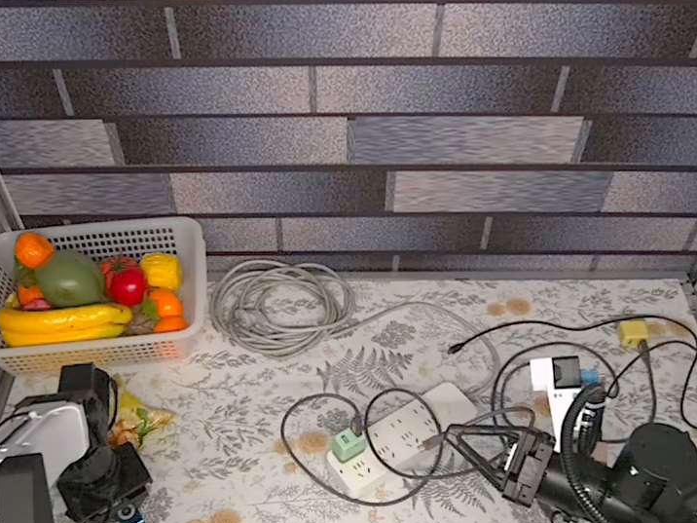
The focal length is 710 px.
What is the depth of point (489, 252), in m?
1.246
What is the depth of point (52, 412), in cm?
67.6
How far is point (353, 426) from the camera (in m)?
0.935
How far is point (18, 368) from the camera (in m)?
1.060
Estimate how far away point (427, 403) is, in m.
1.024
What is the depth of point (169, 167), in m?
1.108
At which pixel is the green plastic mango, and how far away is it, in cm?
(68, 279), 110.1 cm
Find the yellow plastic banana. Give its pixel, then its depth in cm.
(26, 325), 107.4 cm
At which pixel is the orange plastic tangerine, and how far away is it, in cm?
(35, 249), 110.7 cm
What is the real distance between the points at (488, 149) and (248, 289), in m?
0.448
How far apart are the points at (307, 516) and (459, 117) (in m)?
0.620
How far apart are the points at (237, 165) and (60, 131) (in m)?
0.264
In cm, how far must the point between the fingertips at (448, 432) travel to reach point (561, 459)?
11.3
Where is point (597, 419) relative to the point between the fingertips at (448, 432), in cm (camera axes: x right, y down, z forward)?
14.2, -1.7, -2.6
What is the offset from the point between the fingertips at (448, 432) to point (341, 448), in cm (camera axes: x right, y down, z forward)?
-10.7, 5.0, 22.6
